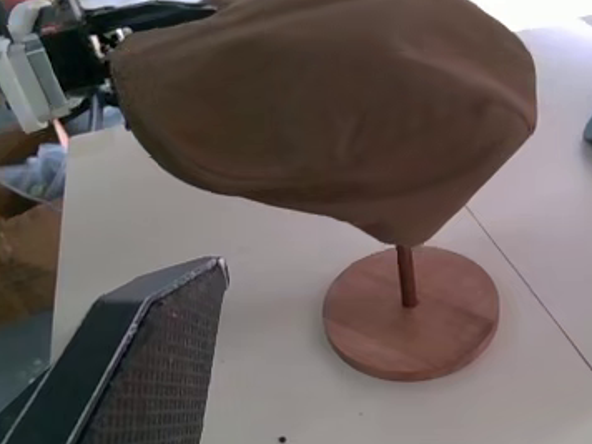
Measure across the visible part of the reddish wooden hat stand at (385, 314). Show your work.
Physical span ≈ 13.6 cm
Opposite edges: (323, 314), (498, 314)
Apparent span = 498 - 323 = 175 px
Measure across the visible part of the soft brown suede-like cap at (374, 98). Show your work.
Physical span ≈ 22.2 cm
Opposite edges: (145, 31), (524, 142)
Apparent span = √((524 - 145)² + (142 - 31)²) = 395 px
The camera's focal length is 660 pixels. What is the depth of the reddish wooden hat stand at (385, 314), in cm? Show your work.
Depth = focal length · physical span / apparent span = 660 · 13.6 / 175 = 51.3 cm
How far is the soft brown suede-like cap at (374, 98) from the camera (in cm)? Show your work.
Depth = focal length · physical span / apparent span = 660 · 22.2 / 395 = 37.1 cm
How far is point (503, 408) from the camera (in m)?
0.447
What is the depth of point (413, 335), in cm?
49.5
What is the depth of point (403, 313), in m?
0.512
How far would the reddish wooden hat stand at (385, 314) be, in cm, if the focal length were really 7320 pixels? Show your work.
Depth = focal length · physical span / apparent span = 7320 · 13.6 / 175 = 568.9 cm
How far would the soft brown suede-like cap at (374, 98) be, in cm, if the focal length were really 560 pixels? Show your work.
Depth = focal length · physical span / apparent span = 560 · 22.2 / 395 = 31.5 cm
